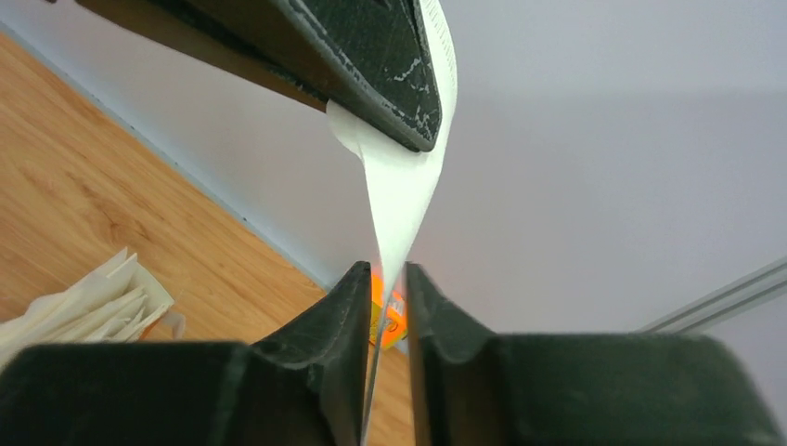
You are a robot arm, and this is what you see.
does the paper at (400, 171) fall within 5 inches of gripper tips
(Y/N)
Y
